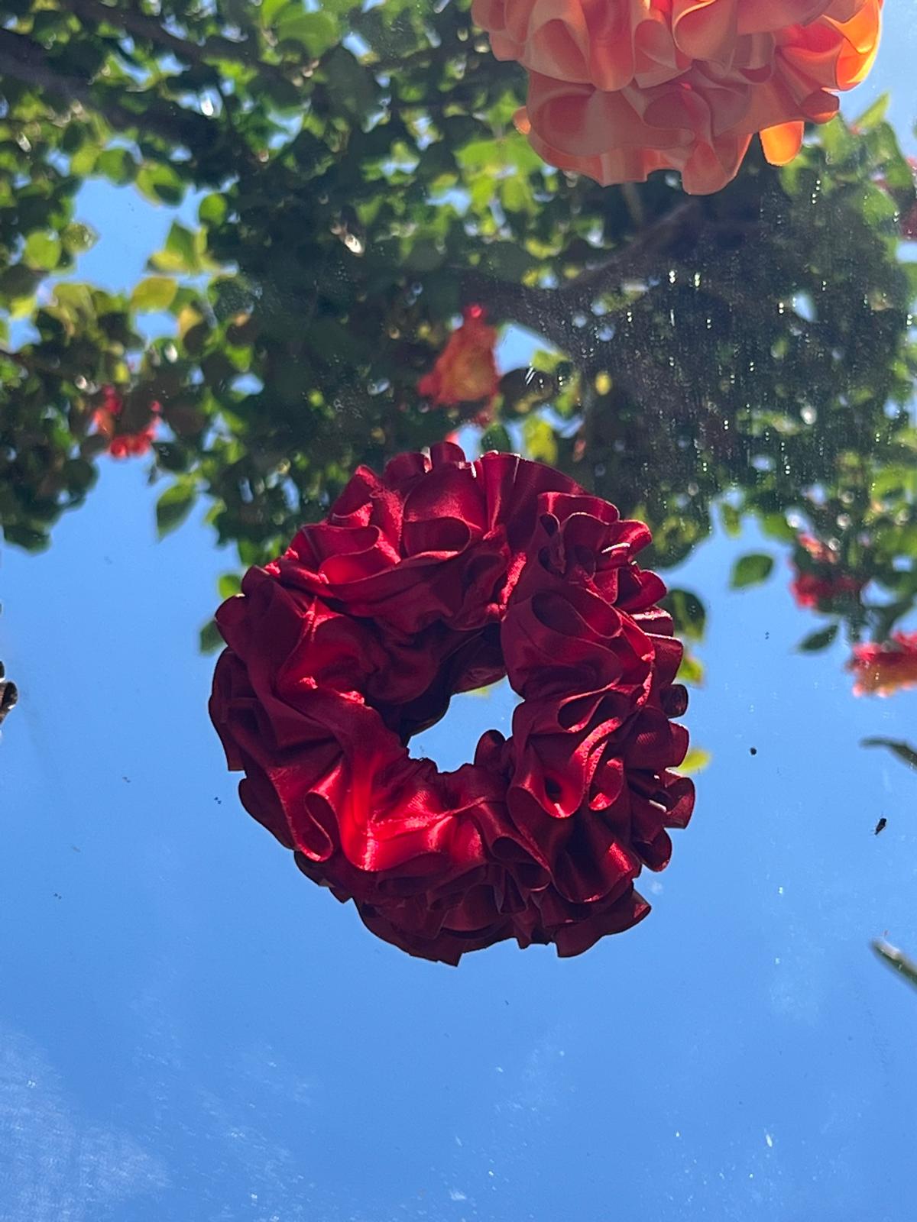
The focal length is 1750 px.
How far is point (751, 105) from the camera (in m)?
0.42
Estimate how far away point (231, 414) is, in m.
0.47
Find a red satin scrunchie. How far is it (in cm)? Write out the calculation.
Location: (442, 637)
Edges: (364, 468), (562, 952)
Size in the image = sqrt((562 - 364)^2 + (952 - 468)^2) = 523 px
Real size: about 11.7 cm
Distance from the camera = focal length * real size / size in the image = 1750 * 11.7 / 523 = 39.1 cm
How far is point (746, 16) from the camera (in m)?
0.41
